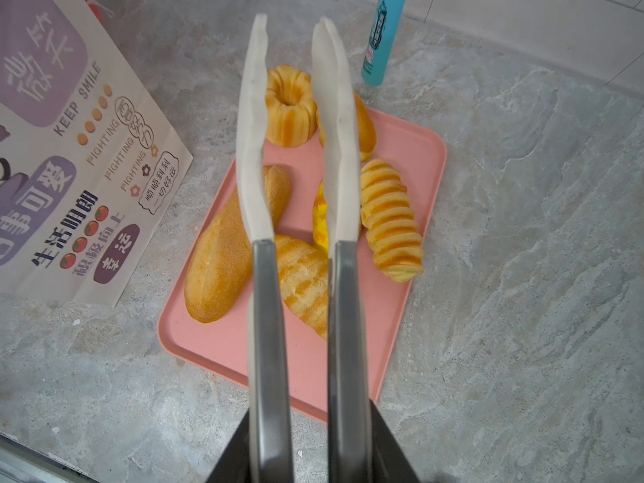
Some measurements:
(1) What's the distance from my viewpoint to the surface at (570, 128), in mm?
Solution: About 431 mm
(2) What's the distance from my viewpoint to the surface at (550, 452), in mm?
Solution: About 308 mm
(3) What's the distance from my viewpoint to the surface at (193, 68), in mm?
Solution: About 424 mm
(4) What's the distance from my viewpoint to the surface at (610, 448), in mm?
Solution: About 314 mm
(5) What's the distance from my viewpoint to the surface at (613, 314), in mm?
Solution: About 357 mm
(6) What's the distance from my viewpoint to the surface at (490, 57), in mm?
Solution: About 459 mm
